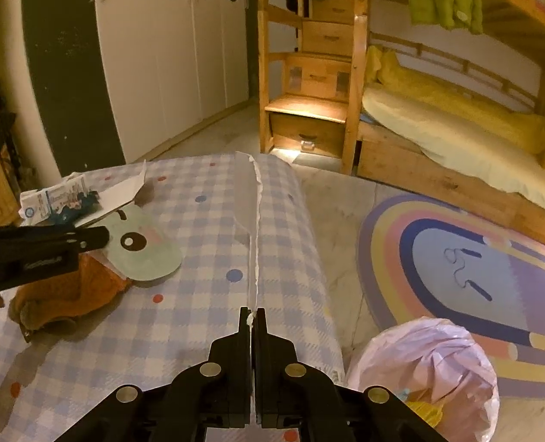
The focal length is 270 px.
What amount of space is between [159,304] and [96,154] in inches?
46.56

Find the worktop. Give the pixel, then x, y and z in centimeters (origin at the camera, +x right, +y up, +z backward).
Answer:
(205, 269), at (-6.1, -4.3, -23.3)

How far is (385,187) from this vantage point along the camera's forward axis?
3.947 feet

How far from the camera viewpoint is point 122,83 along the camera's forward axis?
104.1 cm

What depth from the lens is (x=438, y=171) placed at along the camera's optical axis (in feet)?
3.44

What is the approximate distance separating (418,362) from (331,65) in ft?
4.74

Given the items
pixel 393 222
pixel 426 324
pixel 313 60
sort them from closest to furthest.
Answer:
1. pixel 426 324
2. pixel 393 222
3. pixel 313 60

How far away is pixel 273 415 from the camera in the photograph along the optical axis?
0.06 metres

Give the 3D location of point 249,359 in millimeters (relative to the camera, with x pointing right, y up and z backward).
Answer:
(-7, -47, -81)

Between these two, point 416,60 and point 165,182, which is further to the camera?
point 416,60

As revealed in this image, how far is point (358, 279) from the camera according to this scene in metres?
0.76

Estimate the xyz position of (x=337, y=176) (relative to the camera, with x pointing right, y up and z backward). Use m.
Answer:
(0.315, 0.220, -1.262)

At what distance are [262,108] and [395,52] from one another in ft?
5.28

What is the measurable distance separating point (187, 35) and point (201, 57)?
0.22m

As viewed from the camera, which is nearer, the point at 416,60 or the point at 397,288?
the point at 397,288

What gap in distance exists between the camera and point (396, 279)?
758 mm

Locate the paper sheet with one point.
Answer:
(248,200)

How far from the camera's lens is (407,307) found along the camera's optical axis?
2.209ft

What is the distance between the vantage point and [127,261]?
20.4 cm
